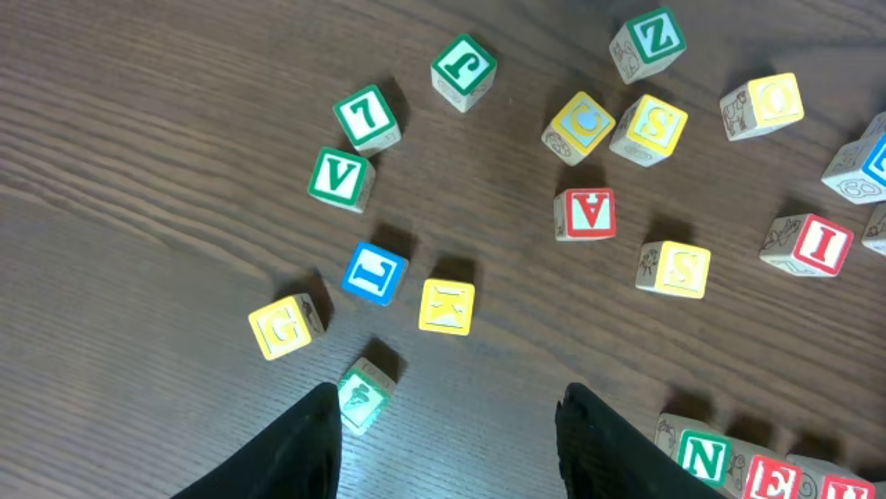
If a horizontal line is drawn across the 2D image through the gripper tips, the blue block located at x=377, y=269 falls above it.
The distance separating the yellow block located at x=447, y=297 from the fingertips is 16.9cm.
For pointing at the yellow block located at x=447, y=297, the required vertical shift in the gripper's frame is down.
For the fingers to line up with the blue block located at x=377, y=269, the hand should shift 4.0cm left.
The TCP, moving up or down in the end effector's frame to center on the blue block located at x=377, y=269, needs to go 5.5cm down.
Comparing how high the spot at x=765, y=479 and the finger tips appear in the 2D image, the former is lower.
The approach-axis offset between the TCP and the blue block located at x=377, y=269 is 16.2cm.
